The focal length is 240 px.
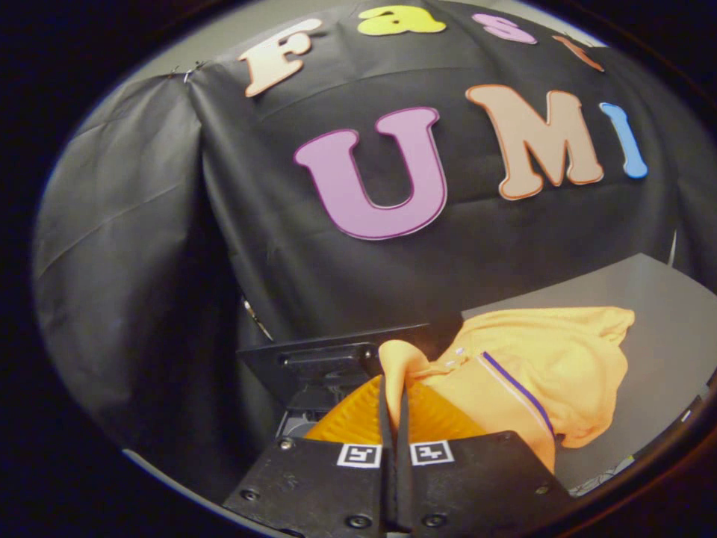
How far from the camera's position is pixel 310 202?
0.50 meters

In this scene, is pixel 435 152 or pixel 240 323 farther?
pixel 240 323

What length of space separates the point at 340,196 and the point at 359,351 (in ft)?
1.11

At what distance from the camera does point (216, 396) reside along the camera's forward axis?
1.322 ft

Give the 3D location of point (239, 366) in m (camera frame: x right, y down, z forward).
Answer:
(-0.296, 0.258, 0.494)

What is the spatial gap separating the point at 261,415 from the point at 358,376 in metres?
0.38

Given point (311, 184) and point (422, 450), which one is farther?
point (311, 184)

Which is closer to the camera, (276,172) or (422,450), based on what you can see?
(422,450)

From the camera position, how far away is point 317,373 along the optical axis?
364 mm

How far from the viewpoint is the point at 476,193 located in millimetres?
419

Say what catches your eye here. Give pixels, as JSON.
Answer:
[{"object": "orange shirt", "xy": [547, 366]}]

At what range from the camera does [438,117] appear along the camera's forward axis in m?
0.36

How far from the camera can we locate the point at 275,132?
43.0cm

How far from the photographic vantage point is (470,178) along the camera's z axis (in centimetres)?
40.9

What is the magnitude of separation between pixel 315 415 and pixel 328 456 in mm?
477

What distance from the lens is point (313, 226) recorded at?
0.52m

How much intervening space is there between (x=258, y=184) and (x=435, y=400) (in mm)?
548

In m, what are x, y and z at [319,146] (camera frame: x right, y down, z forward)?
(-0.089, -0.283, 0.434)
